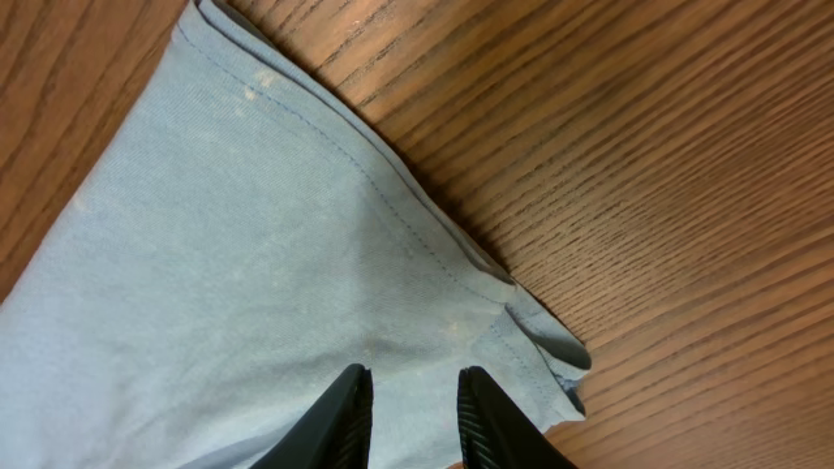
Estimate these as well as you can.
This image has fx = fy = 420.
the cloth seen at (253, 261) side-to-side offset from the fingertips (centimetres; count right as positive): -6.7
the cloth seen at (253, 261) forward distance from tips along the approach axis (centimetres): 8.2
